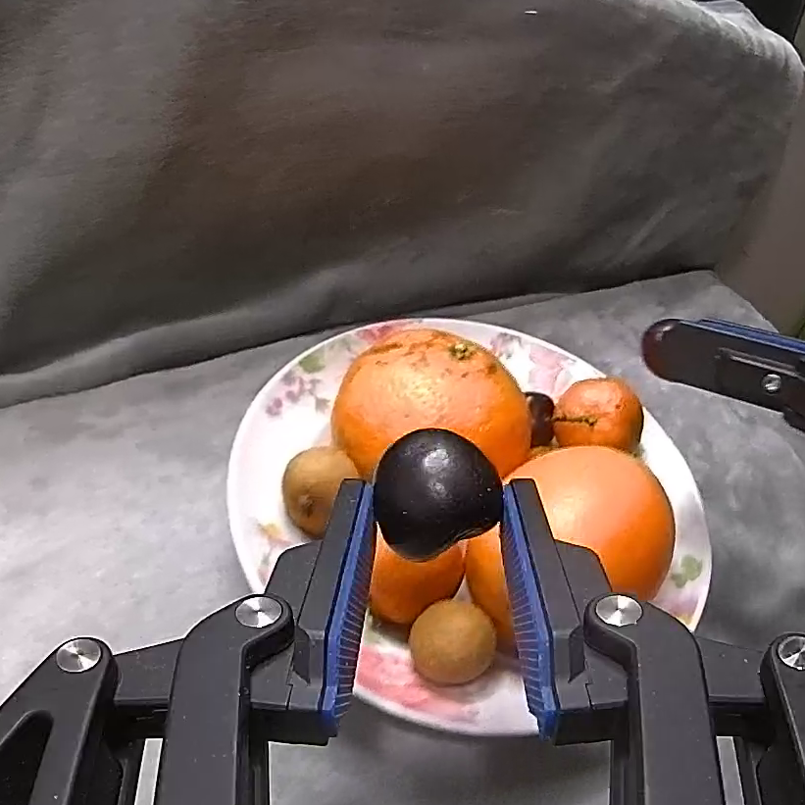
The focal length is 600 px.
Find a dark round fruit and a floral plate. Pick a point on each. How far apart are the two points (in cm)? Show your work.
Dark round fruit: pixel (436, 488), depth: about 11.4 cm
Floral plate: pixel (289, 418), depth: about 22.1 cm
Gap in the image plane: about 5.6 cm
Depth gap = 22.1 - 11.4 = 10.7 cm
Straight-line distance = sqrt(gap in the image plane^2 + depth gap^2) = sqrt(5.6^2 + 10.7^2) = 12.1 cm
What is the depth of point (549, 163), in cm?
30.7
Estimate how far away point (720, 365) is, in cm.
16.1
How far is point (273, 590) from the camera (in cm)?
8.6
